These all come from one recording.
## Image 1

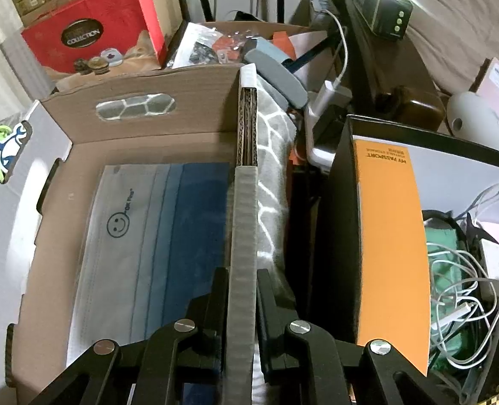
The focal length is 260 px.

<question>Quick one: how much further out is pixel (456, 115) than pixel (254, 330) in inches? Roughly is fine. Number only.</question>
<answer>13</answer>
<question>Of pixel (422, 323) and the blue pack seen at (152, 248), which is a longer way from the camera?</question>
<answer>blue pack seen at (152, 248)</answer>
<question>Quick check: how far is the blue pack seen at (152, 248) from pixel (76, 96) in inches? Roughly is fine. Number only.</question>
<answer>5</answer>
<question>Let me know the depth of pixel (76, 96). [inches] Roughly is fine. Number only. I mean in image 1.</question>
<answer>6</answer>
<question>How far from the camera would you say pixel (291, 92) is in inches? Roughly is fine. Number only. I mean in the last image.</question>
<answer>18</answer>
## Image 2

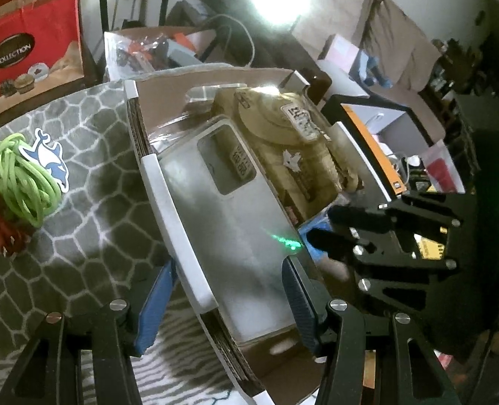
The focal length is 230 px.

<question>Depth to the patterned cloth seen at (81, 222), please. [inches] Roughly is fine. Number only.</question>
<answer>6</answer>
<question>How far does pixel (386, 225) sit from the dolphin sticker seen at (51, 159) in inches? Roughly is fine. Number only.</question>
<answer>11</answer>
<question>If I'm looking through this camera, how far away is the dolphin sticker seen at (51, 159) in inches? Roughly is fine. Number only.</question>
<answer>6</answer>
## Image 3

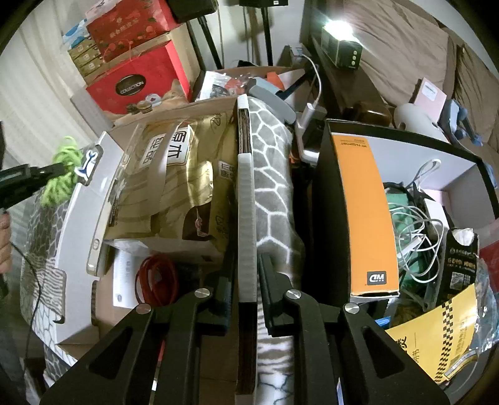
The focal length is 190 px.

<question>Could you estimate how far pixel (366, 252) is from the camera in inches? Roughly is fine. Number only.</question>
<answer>4</answer>
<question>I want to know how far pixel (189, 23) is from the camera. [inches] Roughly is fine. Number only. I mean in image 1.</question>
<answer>21</answer>
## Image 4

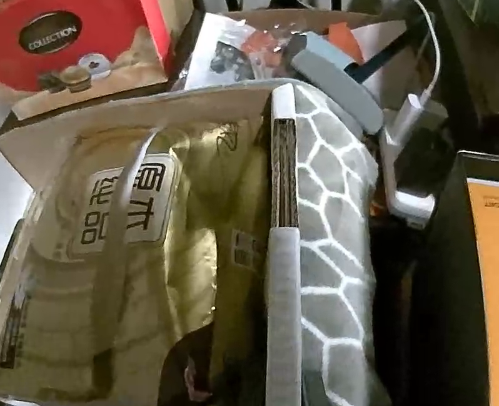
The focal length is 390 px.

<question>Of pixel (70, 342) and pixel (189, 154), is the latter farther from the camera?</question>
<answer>yes</answer>
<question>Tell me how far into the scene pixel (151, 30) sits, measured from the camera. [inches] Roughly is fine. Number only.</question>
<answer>22</answer>
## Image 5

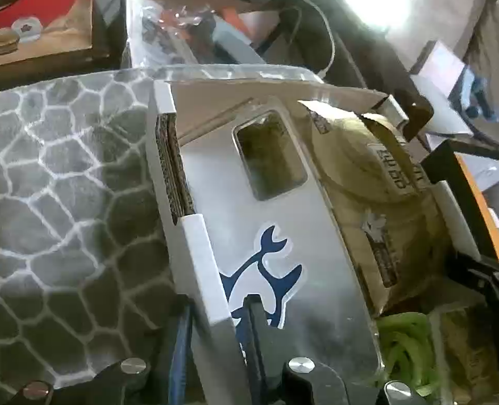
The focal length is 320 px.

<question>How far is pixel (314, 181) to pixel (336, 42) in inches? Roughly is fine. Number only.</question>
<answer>18</answer>
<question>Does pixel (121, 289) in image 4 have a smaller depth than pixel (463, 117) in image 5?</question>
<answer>yes</answer>
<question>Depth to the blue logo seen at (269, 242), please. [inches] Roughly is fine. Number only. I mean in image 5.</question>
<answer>6</answer>
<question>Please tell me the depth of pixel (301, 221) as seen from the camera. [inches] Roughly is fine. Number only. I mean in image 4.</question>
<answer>8</answer>
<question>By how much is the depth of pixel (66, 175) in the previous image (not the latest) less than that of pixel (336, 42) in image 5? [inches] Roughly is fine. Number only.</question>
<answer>14</answer>
